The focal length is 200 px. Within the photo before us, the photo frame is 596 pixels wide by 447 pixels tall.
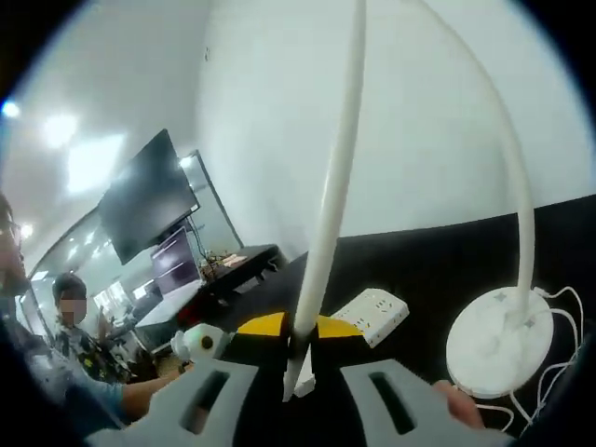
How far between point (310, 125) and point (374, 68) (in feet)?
1.071

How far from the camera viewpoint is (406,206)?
19.44 inches

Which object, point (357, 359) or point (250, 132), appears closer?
point (357, 359)

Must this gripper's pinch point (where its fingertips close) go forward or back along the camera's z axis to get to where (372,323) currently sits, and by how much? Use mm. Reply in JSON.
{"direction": "forward", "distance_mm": 98}

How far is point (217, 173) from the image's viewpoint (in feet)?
6.634

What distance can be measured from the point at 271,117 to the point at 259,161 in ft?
1.084

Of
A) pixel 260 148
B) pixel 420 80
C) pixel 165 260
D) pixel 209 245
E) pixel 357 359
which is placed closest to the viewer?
pixel 357 359

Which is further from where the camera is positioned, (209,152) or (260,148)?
(209,152)

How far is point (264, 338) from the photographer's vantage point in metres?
0.075

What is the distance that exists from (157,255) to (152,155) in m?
0.453

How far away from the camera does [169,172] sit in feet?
1.913

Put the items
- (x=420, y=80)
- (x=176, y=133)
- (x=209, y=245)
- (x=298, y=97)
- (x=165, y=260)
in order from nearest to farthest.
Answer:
(x=420, y=80) → (x=298, y=97) → (x=165, y=260) → (x=176, y=133) → (x=209, y=245)

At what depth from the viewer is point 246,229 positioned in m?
2.046

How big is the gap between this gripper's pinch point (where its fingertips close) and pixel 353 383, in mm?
82

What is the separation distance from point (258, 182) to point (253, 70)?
2.306 ft

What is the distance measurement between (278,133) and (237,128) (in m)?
0.490

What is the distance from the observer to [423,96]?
0.301 meters

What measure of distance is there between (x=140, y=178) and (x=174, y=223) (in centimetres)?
25.7

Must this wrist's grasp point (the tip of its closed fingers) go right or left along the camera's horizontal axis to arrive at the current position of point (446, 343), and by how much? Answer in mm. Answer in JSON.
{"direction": "right", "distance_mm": 159}

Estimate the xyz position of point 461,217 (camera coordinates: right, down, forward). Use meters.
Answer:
(0.397, -0.018, 0.362)

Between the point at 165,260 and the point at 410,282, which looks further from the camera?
the point at 165,260

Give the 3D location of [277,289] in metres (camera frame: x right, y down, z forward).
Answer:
(-0.073, 0.206, 0.604)

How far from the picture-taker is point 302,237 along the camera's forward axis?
1104 mm

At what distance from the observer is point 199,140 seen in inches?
82.58

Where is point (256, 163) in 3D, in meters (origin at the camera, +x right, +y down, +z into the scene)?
(-0.259, -0.370, 1.123)

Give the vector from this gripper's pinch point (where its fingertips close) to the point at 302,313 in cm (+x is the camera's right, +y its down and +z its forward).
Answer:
(-1.0, -1.4, -4.2)

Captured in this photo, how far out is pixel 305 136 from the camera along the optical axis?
688 mm
